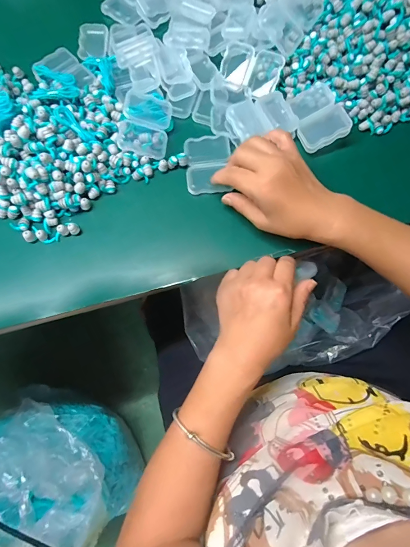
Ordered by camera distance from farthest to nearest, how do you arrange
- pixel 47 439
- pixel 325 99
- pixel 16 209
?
pixel 47 439 → pixel 325 99 → pixel 16 209

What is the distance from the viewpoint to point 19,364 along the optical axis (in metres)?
1.038

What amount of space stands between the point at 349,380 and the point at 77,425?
0.662 m

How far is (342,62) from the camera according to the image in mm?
386

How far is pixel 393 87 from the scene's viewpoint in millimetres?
395

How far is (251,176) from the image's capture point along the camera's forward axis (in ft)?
1.013

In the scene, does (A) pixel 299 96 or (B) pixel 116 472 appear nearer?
(A) pixel 299 96

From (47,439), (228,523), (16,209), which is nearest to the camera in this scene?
(228,523)

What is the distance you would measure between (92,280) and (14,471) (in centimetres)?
57.3

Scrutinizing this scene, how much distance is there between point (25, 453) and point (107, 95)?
2.399ft

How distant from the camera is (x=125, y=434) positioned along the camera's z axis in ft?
2.717

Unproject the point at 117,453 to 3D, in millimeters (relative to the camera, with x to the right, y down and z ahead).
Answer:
(-215, 443, 784)

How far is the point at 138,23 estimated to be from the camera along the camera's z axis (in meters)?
0.437

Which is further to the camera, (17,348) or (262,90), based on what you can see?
(17,348)

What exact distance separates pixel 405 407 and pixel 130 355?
2.812 feet

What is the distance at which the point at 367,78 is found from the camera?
38.2 centimetres

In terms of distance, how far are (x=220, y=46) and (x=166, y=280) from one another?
313mm

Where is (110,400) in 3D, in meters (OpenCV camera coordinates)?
(-0.313, 0.423, 1.057)

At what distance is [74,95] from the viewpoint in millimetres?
384

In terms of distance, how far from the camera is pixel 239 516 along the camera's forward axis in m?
0.252

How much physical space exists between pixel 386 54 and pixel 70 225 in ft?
1.377

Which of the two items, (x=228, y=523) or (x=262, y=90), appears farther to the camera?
(x=262, y=90)

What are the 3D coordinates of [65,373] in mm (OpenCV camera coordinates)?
(-483, 347, 1103)
